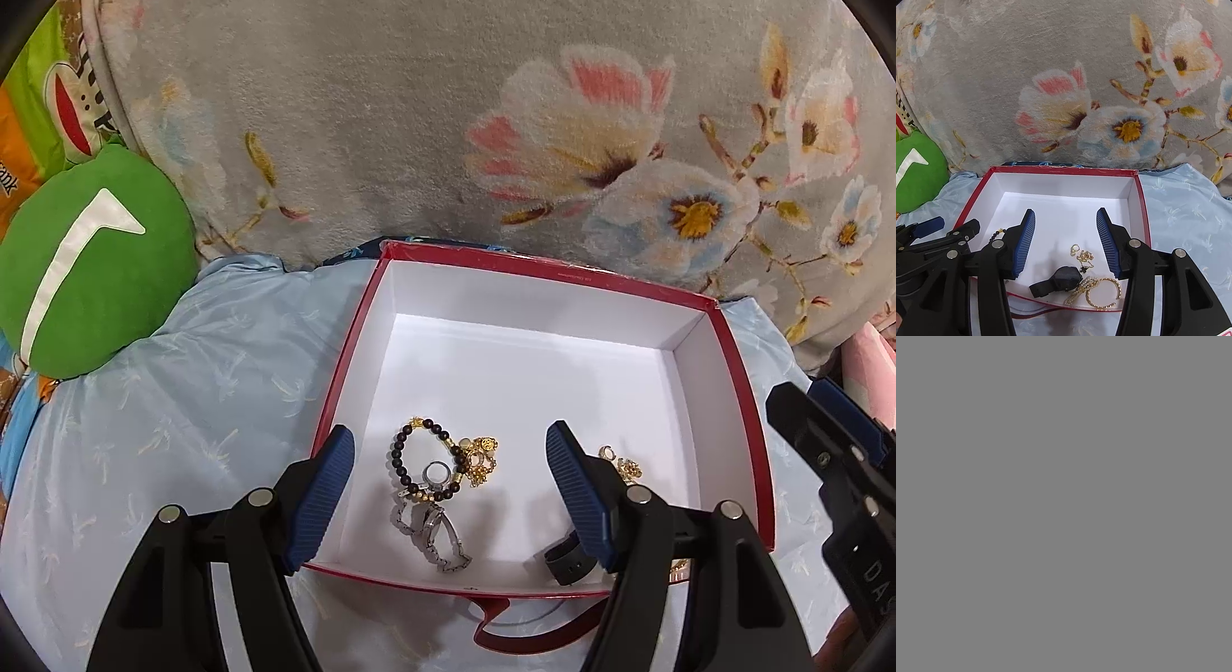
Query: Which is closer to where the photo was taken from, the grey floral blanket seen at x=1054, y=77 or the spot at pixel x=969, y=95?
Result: The grey floral blanket seen at x=1054, y=77 sits closer.
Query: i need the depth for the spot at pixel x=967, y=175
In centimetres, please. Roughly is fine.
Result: Somewhere near 52 cm.
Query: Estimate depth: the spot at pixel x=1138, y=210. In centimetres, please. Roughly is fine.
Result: Approximately 26 cm.
